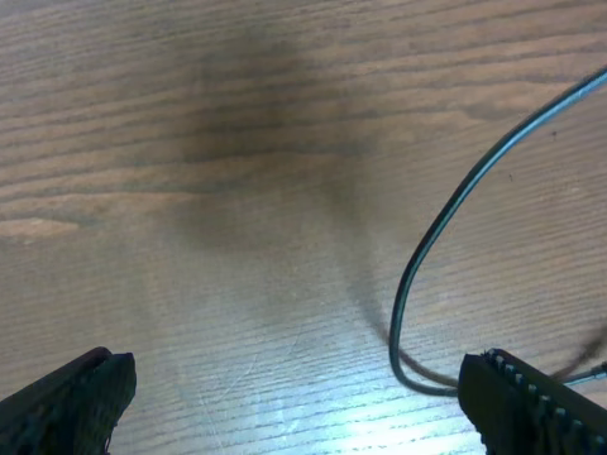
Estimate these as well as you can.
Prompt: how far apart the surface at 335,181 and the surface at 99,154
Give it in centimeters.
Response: approximately 14.3cm

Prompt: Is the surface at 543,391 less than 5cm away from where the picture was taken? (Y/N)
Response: N

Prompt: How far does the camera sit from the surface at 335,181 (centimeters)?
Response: approximately 24.5cm

